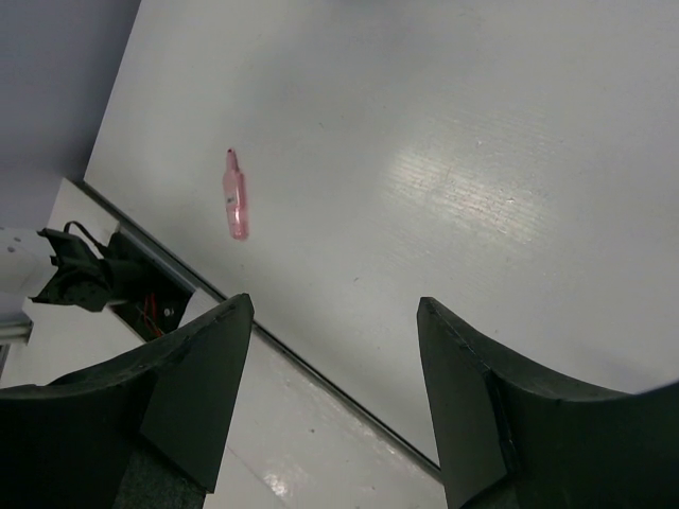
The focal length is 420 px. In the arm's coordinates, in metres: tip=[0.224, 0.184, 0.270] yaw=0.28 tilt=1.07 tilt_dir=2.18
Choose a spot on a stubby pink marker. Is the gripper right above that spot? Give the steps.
Stubby pink marker: pixel (234, 179)
Spot straight below the gripper: (490, 299)
Offset right in the image: about -0.300 m
Offset up in the image: about 0.148 m
Image right, in the arm's axes = (cos(yaw), sin(yaw)) = (cos(0.28), sin(0.28)) = (0.961, 0.276)
Image up, in the arm's axes = (-sin(yaw), cos(yaw)) = (-0.276, 0.961)
Move = offset right * image right + offset up * image up = -0.300 * (0.961, 0.276) + 0.148 * (-0.276, 0.961) = (-0.329, 0.059) m
Target = tip + move = (0.224, 0.184) + (-0.329, 0.059) = (-0.105, 0.243) m
Distance to move = sqrt((-0.329)^2 + 0.059^2) = 0.334 m
Lined up (within 0.02 m)? 0.334 >= 0.02, so no
